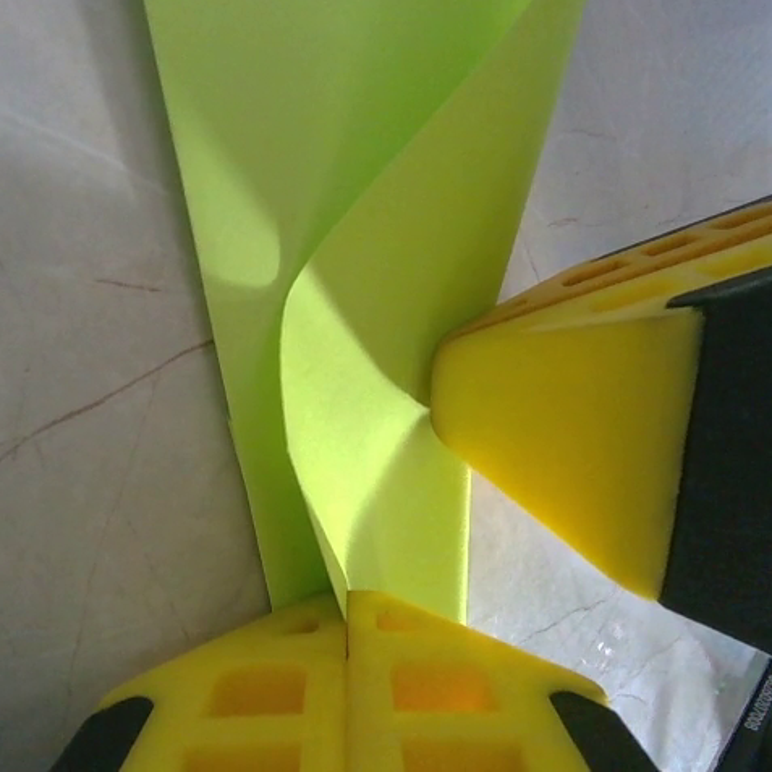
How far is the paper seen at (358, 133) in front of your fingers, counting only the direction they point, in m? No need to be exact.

0.02 metres

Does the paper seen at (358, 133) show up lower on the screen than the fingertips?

no

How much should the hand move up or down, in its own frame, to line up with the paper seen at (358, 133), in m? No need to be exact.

up 0.07 metres

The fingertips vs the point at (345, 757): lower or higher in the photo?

higher

